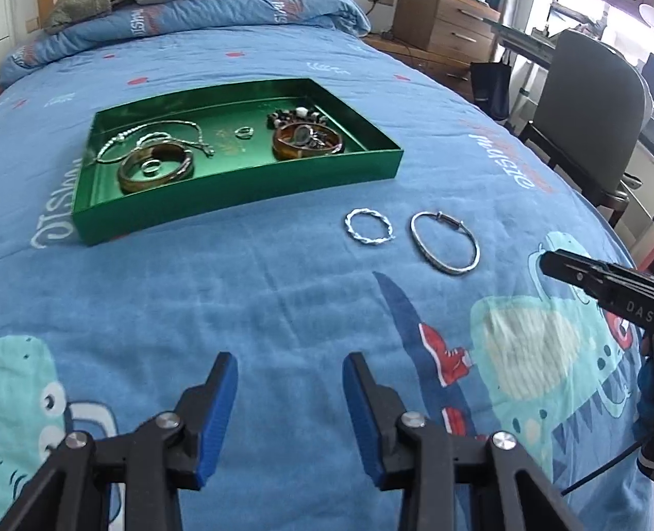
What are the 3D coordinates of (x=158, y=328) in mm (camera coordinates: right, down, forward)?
(-105, 40, 175)

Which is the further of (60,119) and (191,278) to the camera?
(60,119)

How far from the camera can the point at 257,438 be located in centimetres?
15.0

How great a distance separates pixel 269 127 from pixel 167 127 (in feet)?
0.412

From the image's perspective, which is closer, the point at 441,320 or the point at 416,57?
the point at 441,320

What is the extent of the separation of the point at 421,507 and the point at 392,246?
213 millimetres

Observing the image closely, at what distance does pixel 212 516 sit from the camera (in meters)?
0.119

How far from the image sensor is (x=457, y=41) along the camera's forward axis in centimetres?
136.2

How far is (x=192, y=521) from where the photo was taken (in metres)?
0.114

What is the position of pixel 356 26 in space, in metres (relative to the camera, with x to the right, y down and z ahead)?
(0.163, -1.053, 1.102)

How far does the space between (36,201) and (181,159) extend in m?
0.171

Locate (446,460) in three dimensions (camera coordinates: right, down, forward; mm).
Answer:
(30, 46, 62)

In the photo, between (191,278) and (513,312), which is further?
(513,312)

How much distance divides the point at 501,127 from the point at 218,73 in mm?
593

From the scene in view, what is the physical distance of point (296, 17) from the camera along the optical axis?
978 millimetres

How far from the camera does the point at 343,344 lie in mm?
191

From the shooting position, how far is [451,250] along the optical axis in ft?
0.865

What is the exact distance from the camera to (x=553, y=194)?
0.399m

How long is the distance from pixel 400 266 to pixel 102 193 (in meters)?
0.272

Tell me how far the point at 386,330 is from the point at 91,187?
285 mm

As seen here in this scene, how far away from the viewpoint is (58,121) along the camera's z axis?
1.103 feet

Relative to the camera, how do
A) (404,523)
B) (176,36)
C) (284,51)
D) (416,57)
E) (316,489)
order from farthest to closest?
(416,57)
(176,36)
(284,51)
(316,489)
(404,523)

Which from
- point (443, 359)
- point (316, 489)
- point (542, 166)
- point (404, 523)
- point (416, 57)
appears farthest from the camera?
point (416, 57)
